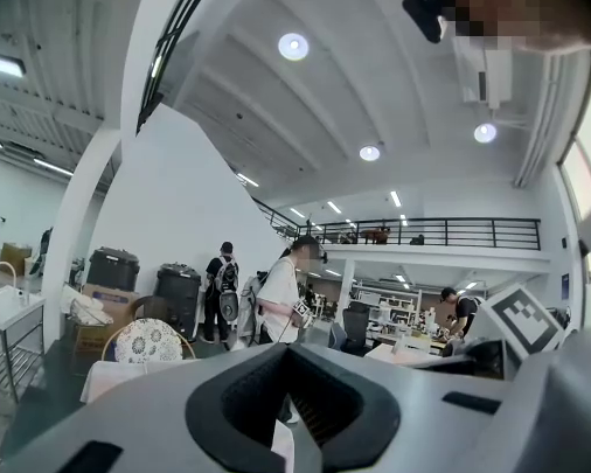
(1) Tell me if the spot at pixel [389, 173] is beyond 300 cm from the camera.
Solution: yes
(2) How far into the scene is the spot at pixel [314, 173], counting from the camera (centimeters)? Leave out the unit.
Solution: 650
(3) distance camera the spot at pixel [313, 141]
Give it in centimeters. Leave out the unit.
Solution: 538
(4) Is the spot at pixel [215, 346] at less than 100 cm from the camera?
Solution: no
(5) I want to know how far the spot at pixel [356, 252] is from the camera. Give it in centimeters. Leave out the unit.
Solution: 517
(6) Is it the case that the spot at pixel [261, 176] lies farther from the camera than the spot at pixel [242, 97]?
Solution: yes
